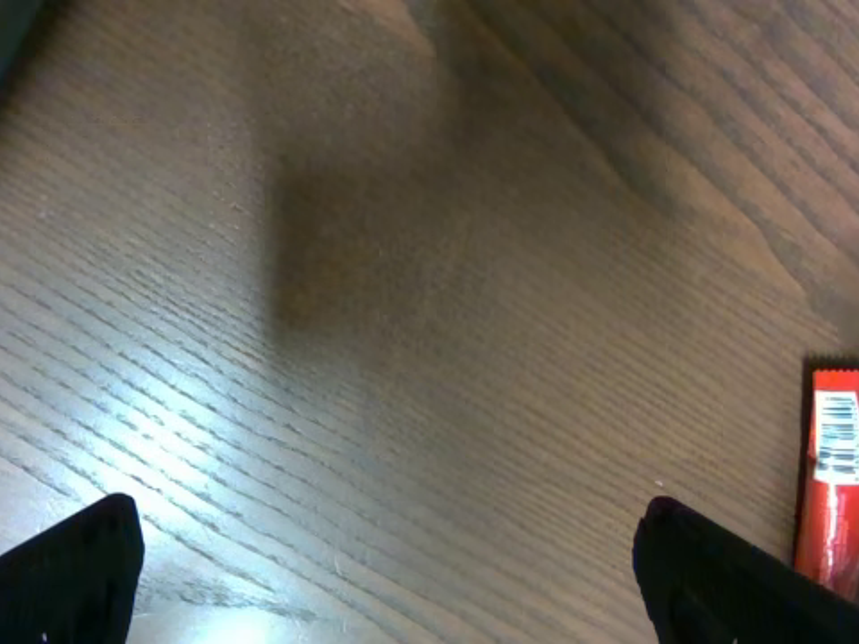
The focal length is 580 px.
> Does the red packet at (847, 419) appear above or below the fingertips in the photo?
above
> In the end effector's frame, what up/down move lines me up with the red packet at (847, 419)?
5.4 cm down
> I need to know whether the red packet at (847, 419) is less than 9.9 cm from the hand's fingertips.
no
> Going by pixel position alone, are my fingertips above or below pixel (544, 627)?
above
